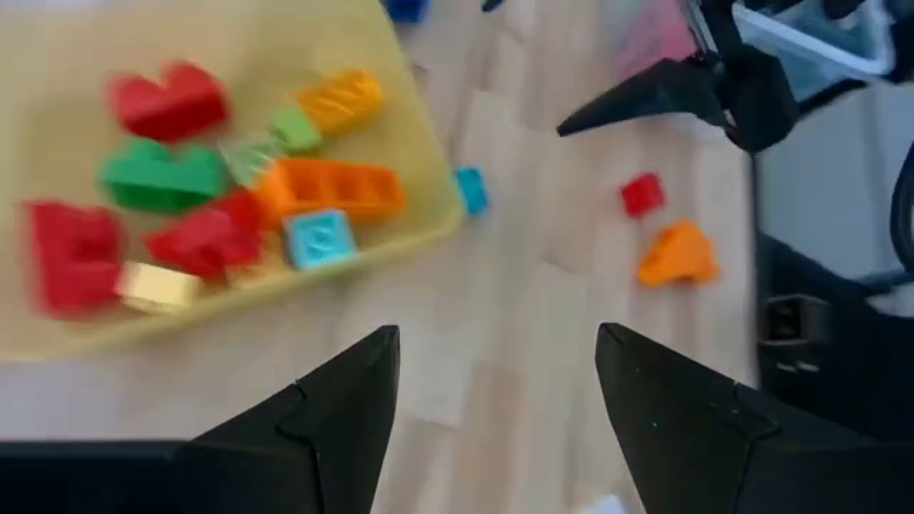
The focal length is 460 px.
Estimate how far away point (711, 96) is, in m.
0.218
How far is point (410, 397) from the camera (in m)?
0.324
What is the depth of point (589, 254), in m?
0.406
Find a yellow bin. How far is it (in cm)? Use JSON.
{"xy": [272, 44], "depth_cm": 35.9}
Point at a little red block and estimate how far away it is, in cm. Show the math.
Location: (166, 112)
Edge pixels: (163, 81), (176, 141)
Size in pixels = sqrt((176 - 163)**2 + (141 - 81)**2) = 61 px
Physical size ~ 3.8 cm
Distance = focal length * physical size / size in pixels = 460 * 3.8 / 61 = 28.7 cm
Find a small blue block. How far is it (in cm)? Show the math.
Location: (319, 233)
Edge pixels: (289, 245), (351, 231)
Size in pixels = sqrt((351 - 289)**2 + (245 - 231)**2) = 64 px
Physical size ~ 3.8 cm
Distance = focal length * physical size / size in pixels = 460 * 3.8 / 64 = 27.3 cm
